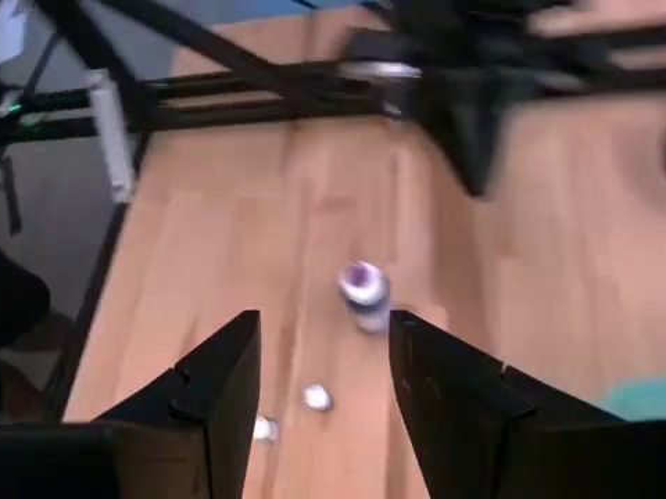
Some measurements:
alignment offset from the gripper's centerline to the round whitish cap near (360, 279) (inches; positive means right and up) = [+1.7, -2.9]
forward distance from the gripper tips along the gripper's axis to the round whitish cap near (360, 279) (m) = 0.195
